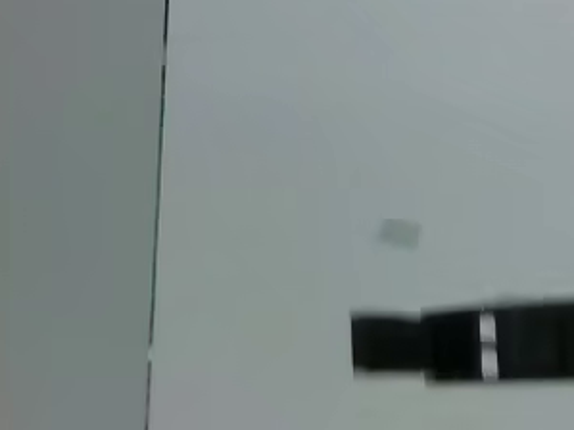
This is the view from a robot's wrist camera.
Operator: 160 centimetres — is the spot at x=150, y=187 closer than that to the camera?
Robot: Yes
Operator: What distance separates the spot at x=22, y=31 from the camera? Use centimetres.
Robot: Approximately 77 centimetres
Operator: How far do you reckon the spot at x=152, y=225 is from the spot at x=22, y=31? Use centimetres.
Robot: Approximately 24 centimetres
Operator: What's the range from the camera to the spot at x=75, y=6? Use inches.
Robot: Approximately 33 inches
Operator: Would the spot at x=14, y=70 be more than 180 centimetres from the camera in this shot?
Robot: No
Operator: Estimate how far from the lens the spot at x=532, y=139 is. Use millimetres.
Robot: Approximately 886 millimetres
